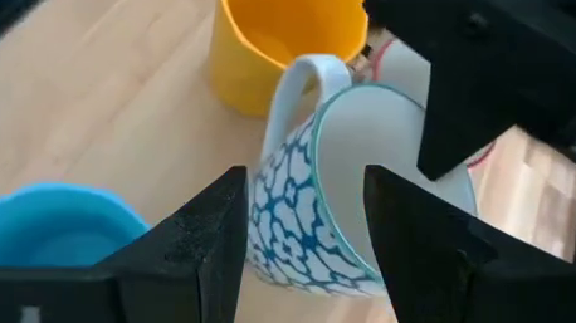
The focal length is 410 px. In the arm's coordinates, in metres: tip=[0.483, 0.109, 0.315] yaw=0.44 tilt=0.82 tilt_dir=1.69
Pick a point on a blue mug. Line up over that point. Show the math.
Blue mug: at (58, 225)
Spot straight below the gripper: (176, 257)
Gap right in the image ≈ -0.079 m
Gap up in the image ≈ 0.002 m
Image right, in the arm's axes = (cos(yaw), sin(yaw)) = (cos(0.44), sin(0.44)) = (0.905, 0.426)
Image up, in the arm's axes = (-sin(yaw), cos(yaw)) = (-0.426, 0.905)
Move = gap right · image right + gap up · image up = -0.079 · (0.905, 0.426) + 0.002 · (-0.426, 0.905) = (-0.072, -0.032) m
New position = tip + move = (0.483, 0.109) + (-0.072, -0.032) = (0.411, 0.077) m
Length of the move = √((-0.072)² + (-0.032)²) = 0.079 m
Lined up before moving (within 0.02 m)? 0.079 ≥ 0.02, so no
